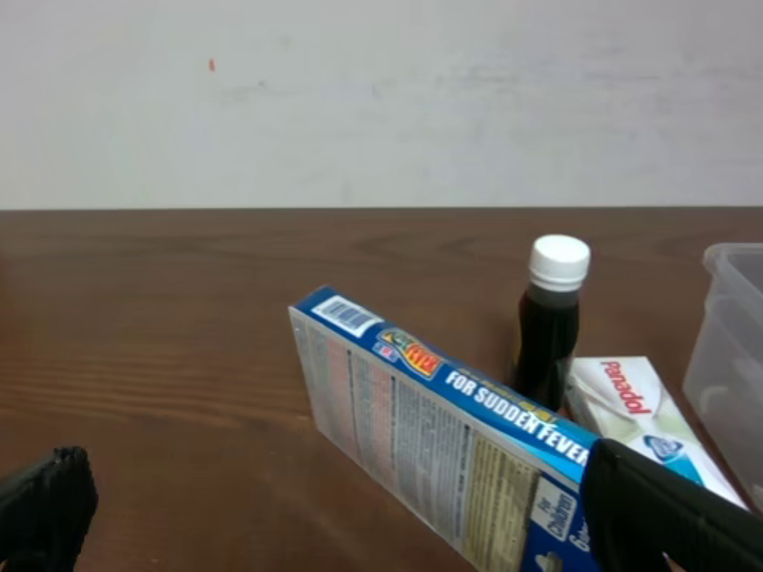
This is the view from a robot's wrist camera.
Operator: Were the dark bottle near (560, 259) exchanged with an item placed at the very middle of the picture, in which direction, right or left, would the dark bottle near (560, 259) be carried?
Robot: left
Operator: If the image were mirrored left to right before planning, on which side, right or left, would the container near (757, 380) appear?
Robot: left
